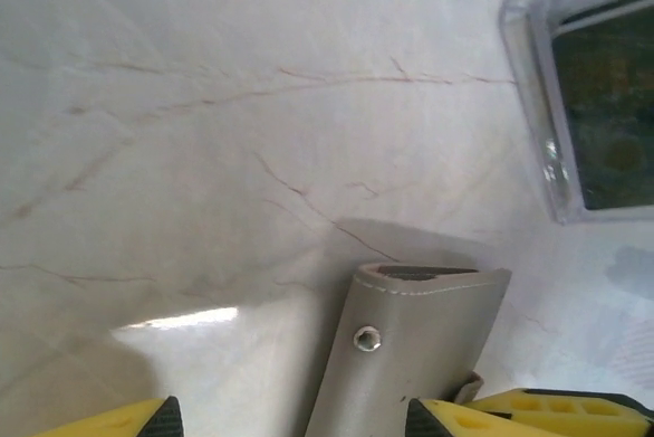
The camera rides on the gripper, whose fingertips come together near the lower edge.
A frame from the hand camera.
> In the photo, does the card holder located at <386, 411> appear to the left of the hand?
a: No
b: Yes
a
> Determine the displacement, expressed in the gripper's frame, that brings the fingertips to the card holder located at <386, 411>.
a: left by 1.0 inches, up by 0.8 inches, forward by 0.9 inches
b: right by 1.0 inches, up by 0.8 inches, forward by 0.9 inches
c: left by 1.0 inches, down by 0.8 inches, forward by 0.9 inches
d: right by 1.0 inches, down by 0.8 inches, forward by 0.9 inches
d
